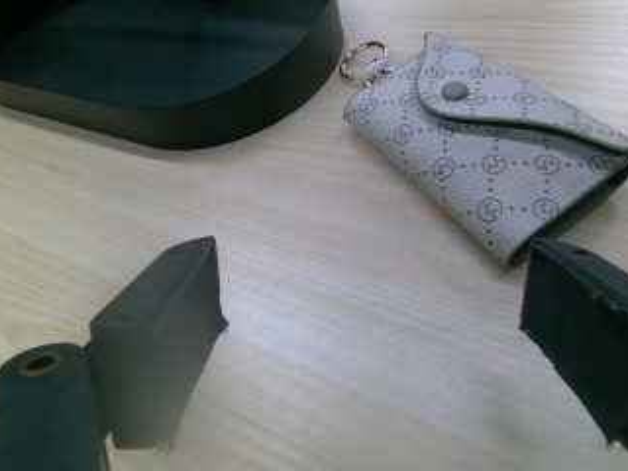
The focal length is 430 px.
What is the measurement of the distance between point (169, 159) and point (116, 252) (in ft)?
0.187

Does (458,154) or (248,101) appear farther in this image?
(248,101)

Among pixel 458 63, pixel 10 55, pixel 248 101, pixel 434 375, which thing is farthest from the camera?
pixel 10 55

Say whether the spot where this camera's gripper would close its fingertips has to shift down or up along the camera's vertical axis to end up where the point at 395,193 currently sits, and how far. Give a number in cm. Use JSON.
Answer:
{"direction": "up", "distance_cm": 2.4}

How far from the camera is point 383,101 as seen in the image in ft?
0.604

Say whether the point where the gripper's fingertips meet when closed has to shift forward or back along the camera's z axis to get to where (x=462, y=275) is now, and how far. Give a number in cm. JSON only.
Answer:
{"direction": "forward", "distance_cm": 4.2}

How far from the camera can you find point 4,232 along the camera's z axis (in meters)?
0.228

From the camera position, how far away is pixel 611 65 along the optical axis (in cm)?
19.3

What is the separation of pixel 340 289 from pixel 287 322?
0.077 feet

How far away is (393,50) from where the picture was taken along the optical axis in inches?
9.31

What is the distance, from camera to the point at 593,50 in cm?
20.1

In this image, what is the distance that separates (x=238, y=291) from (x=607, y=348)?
132mm

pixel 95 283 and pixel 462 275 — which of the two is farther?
pixel 95 283

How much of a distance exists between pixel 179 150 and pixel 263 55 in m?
0.079

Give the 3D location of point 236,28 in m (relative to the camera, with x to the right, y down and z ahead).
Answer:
(-0.051, -0.136, 0.281)

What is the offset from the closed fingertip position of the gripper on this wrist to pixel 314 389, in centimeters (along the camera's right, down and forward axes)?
(-1.3, 4.6, 3.3)

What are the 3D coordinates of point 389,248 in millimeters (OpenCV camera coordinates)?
(30, 5, 168)

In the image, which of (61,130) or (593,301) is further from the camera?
(61,130)

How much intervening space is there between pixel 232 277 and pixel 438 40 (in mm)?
141

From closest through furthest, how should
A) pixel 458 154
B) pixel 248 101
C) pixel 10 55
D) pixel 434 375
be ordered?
pixel 434 375
pixel 458 154
pixel 248 101
pixel 10 55

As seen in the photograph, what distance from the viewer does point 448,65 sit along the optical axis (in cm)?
17.9

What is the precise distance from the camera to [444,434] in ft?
0.420

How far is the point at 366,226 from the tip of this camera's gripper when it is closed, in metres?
0.065

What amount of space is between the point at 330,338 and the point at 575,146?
0.111 meters

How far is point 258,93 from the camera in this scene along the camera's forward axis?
20.6 centimetres

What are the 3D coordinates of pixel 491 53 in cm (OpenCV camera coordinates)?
(9.2, -9.4, 21.6)

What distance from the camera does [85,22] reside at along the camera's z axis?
0.342 metres
